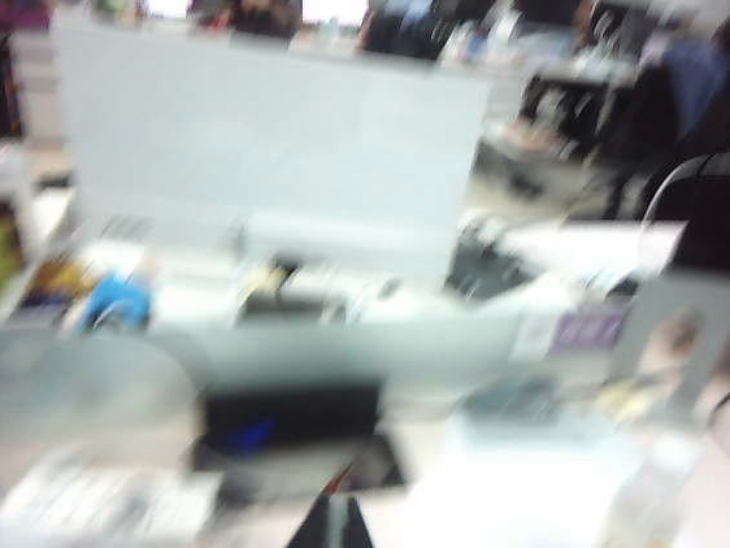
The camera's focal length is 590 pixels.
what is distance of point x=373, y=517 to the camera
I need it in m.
approximately 0.670 m
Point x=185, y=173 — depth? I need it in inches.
approximately 32.1 in
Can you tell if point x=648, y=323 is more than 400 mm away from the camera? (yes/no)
yes
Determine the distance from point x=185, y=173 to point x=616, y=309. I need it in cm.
approximately 62.8 cm
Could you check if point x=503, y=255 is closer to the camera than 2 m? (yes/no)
yes
